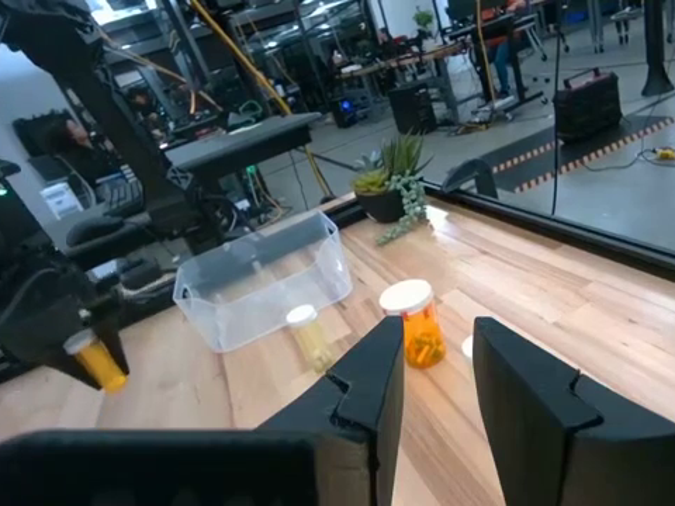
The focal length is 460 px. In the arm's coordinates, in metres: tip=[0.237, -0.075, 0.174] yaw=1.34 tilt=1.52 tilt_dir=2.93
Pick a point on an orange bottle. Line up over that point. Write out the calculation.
Orange bottle: at (408, 297)
Spot straight below the gripper: below the image
Gap right in the image ~ -0.042 m
Gap up in the image ~ 0.248 m
Image right, in the arm's axes = (cos(yaw), sin(yaw)) = (cos(1.34), sin(1.34)) = (0.229, 0.973)
Image up, in the arm's axes = (-sin(yaw), cos(yaw)) = (-0.973, 0.229)
Move = gap right * image right + gap up * image up = -0.042 * (0.229, 0.973) + 0.248 * (-0.973, 0.229) = (-0.251, 0.016) m
New position = tip + move = (0.237, -0.075) + (-0.251, 0.016) = (-0.014, -0.059) m
Distance to move = sqrt((-0.251)**2 + 0.016**2) = 0.252 m
Lined up before moving (within 0.02 m)? 0.252 >= 0.02, so no
